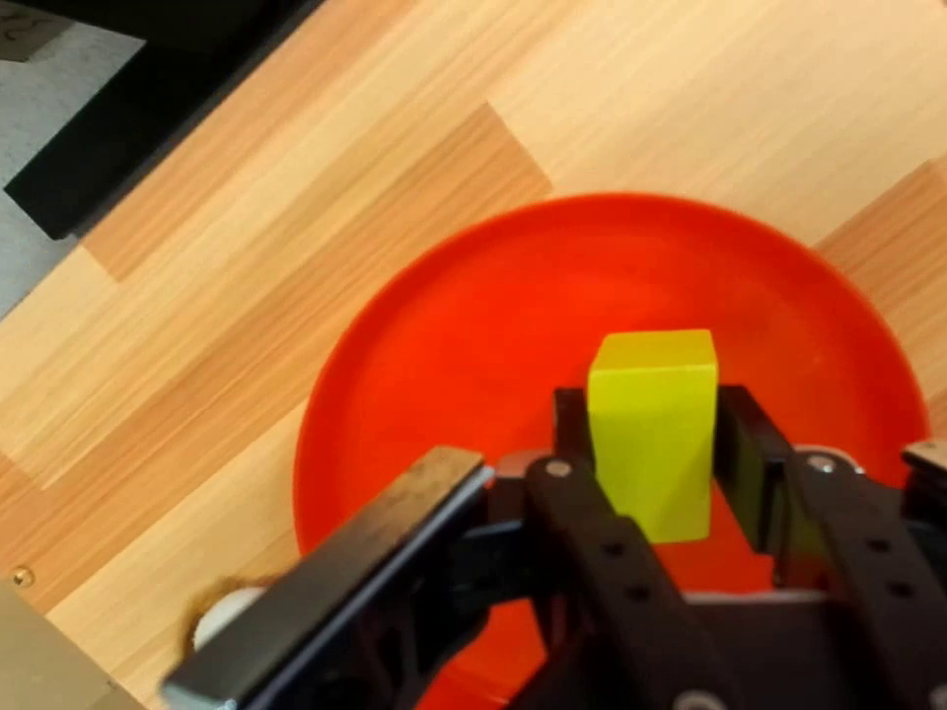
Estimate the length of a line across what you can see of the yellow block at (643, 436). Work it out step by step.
Actual size ≈ 2.6 cm
Edges: (592, 436), (712, 436)
Apparent size = 712 - 592 = 120 px
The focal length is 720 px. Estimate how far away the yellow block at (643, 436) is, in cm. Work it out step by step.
Depth = focal length · actual size / apparent size = 720 · 2.6 / 120 = 15.6 cm
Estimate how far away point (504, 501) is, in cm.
12.7
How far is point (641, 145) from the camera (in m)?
0.204
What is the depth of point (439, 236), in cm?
21.2
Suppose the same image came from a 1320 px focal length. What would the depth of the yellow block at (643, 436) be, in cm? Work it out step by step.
Depth = focal length · actual size / apparent size = 1320 · 2.6 / 120 = 28.6 cm
